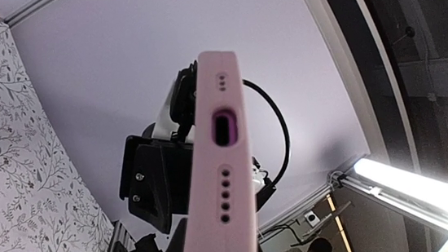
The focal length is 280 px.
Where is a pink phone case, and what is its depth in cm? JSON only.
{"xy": [220, 250], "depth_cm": 5.0}
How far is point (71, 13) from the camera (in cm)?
77.2
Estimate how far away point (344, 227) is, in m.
3.972
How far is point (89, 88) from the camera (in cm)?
78.1
